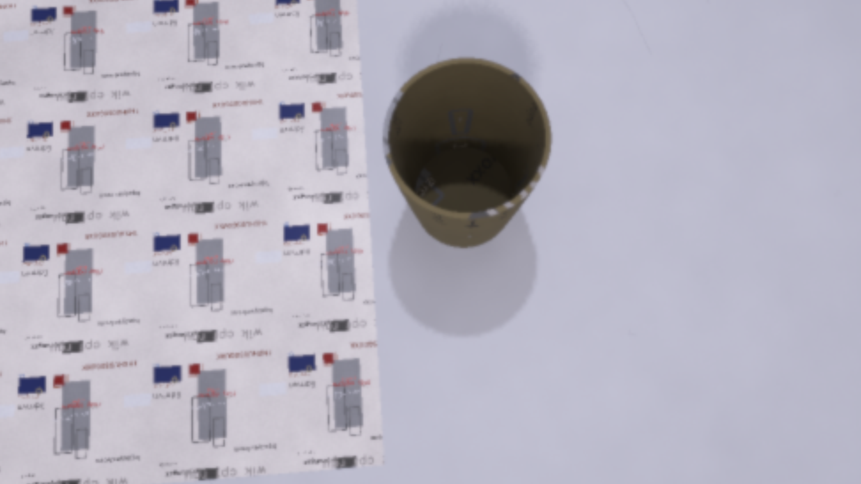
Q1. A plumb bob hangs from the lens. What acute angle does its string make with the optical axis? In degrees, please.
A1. 12

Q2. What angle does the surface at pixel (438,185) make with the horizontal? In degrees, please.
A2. 0

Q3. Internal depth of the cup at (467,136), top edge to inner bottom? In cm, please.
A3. 7.0

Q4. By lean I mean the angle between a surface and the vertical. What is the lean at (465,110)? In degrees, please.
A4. 5

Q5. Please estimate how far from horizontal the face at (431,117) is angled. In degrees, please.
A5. 85

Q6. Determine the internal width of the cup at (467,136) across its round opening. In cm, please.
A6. 5.0

